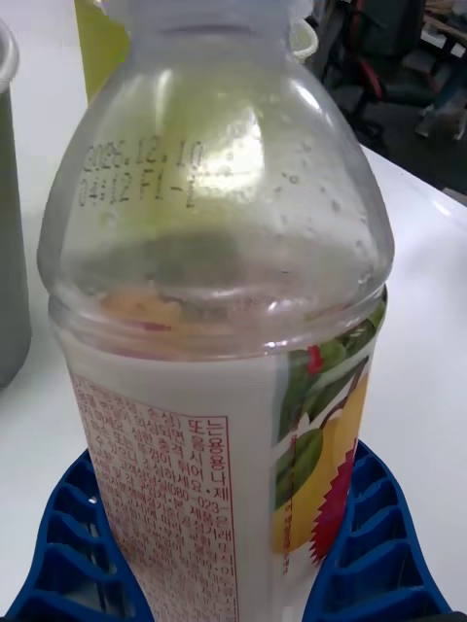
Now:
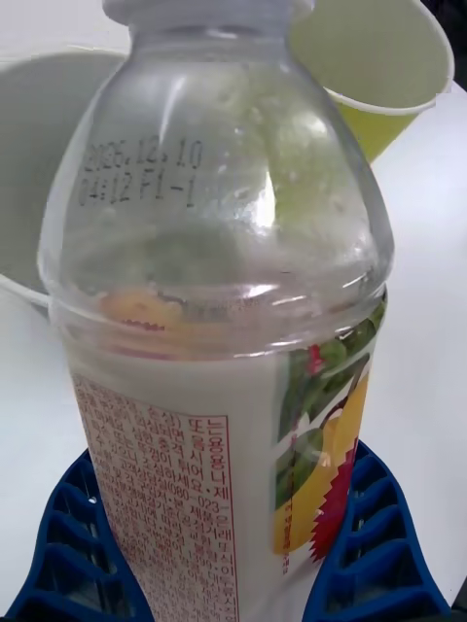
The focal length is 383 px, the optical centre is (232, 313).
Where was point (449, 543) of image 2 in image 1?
out of view
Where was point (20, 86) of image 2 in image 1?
out of view
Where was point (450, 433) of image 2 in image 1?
[422, 505]
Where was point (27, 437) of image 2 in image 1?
out of view
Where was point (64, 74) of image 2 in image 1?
out of view
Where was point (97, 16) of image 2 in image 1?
out of view
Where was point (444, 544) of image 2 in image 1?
out of view
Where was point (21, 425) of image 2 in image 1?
out of view
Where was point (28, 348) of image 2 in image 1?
out of view
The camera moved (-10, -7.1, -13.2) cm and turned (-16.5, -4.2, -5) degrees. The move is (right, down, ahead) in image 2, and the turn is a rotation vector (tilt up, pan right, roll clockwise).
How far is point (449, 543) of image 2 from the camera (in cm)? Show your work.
Same point in image 1: out of view, so can't triangulate
Depth ~ 43.9 cm
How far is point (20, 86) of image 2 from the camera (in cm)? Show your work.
Same point in image 1: out of view, so can't triangulate
Depth ~ 26.3 cm
